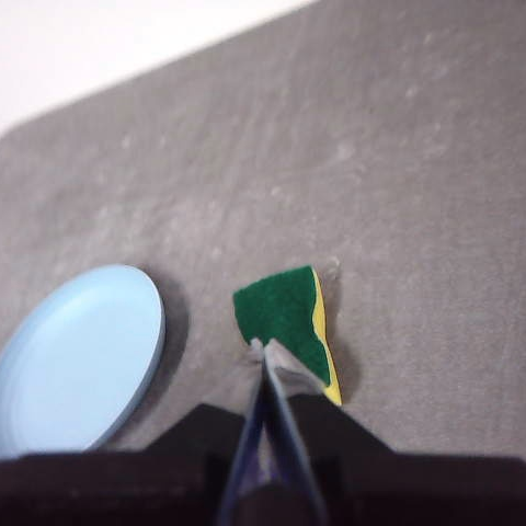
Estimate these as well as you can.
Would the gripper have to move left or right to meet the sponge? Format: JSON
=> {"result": "right"}
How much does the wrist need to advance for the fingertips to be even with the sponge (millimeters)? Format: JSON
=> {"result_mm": 202}
